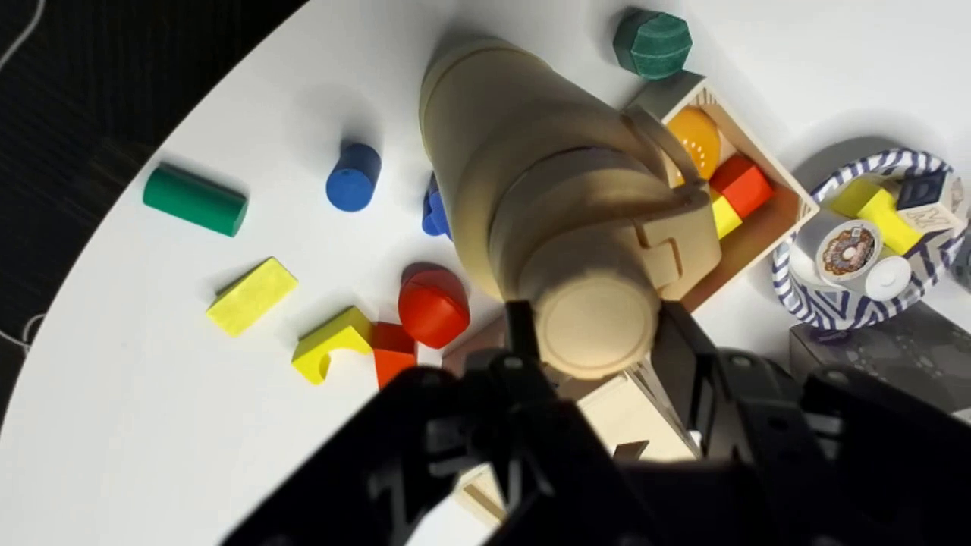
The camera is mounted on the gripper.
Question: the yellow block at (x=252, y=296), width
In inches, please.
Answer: 1.4 in

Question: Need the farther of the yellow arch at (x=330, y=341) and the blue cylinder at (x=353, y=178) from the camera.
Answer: the yellow arch

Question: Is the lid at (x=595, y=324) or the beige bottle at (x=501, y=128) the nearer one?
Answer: the lid

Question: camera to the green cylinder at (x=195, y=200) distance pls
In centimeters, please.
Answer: 39.0 cm

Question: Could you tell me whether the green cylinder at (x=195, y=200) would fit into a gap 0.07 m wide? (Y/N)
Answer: Y

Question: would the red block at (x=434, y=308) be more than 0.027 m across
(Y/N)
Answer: Y

